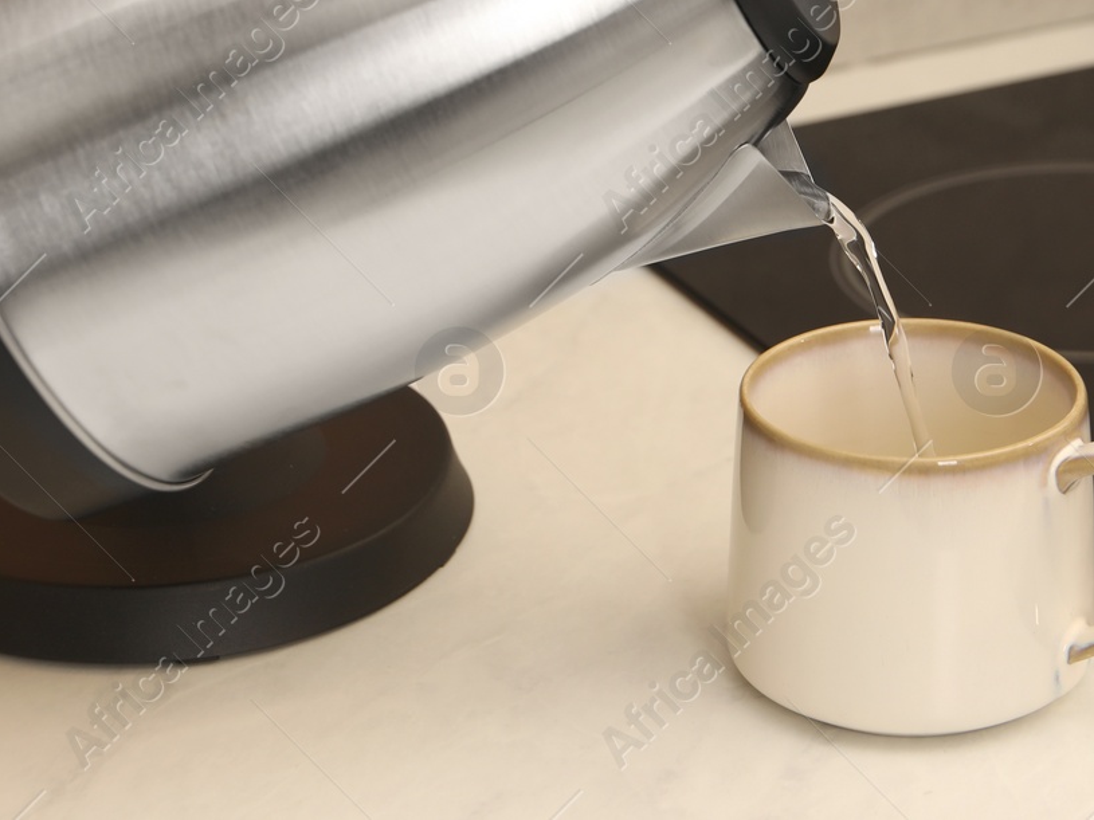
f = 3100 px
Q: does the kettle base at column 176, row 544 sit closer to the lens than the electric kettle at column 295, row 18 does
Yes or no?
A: No.
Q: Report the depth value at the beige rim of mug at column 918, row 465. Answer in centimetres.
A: About 70.2 cm.
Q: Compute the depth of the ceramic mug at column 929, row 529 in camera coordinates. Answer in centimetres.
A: About 70.6 cm.
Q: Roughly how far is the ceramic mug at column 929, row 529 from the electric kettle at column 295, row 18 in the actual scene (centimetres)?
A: About 18.4 cm.
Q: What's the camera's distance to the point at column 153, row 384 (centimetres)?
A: About 71.5 cm.
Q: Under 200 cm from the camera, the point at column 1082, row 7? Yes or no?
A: Yes.
